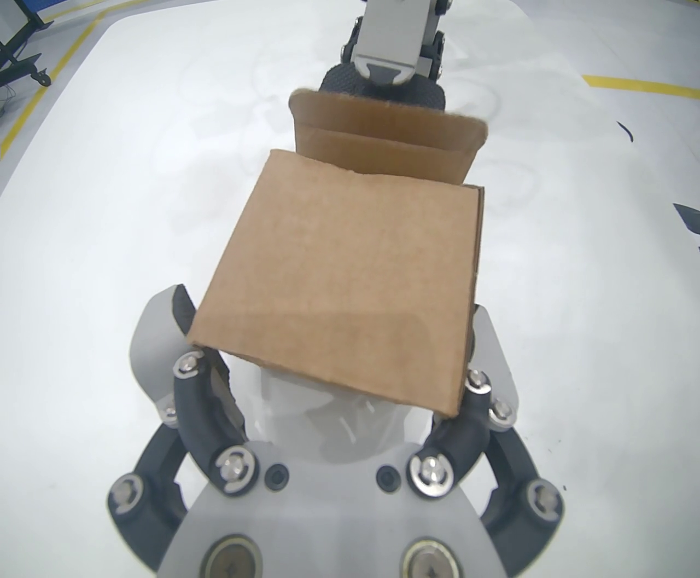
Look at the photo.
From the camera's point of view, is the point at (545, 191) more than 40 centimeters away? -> no
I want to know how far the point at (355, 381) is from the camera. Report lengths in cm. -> 7.5
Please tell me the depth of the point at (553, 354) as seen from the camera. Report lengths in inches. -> 5.8
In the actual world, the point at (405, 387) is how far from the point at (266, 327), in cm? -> 4.5
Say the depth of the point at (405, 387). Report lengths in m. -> 0.074
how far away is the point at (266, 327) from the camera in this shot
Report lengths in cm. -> 8.1
